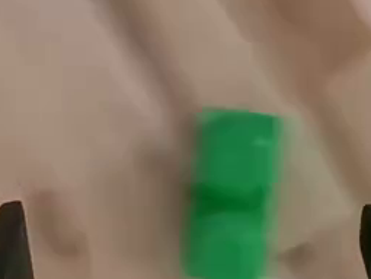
Comparing how far point column 8, row 69 and the green block @ column 232, row 215 are from the camera, the nearer is the green block @ column 232, row 215.
Point column 39, row 142 lies at roughly nineteen centimetres from the camera.
The camera's distance to point column 183, row 175 comes out to nineteen centimetres.
